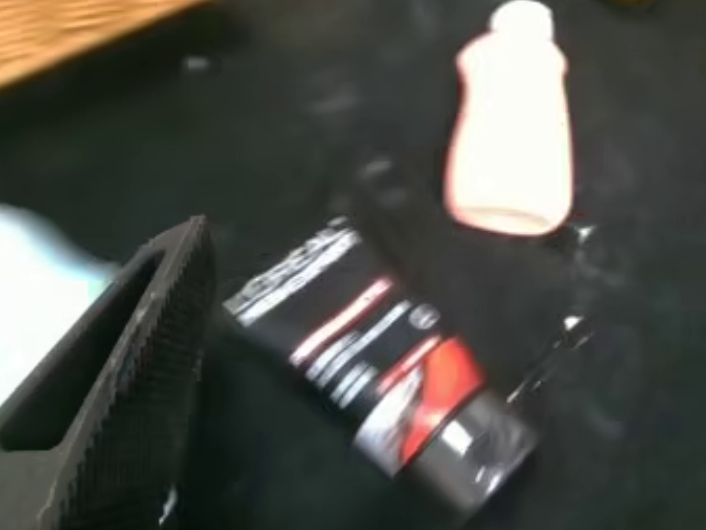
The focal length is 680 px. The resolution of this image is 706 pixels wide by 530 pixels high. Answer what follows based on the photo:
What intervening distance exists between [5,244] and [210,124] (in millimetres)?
119

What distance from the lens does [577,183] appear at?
32.1cm

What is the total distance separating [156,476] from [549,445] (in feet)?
0.703

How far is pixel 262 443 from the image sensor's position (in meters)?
0.255

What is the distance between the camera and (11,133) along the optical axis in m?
0.271

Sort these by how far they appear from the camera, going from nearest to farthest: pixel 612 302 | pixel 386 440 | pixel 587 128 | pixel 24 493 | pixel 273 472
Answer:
pixel 24 493 → pixel 386 440 → pixel 273 472 → pixel 612 302 → pixel 587 128

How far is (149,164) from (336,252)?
0.273ft

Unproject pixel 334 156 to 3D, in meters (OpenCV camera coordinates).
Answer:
(-0.007, -0.048, 0.297)

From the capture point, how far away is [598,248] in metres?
0.312

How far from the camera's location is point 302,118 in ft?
0.983

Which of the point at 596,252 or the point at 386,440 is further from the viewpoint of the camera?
the point at 596,252

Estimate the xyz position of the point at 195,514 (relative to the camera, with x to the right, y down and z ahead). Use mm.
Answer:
(-54, 87, 243)

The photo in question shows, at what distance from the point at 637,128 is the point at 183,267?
298 millimetres

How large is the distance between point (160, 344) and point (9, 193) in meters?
0.195

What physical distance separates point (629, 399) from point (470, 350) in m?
0.077

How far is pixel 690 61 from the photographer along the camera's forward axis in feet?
1.191

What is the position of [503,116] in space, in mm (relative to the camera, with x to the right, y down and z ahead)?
(67, -65, 291)

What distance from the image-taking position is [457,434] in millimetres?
226

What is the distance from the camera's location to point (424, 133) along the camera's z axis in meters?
0.310

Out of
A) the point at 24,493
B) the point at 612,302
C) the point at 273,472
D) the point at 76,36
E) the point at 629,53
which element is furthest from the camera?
the point at 629,53

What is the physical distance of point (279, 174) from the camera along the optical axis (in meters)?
0.289

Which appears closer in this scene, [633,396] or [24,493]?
[24,493]

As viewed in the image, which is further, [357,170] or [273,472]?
[357,170]
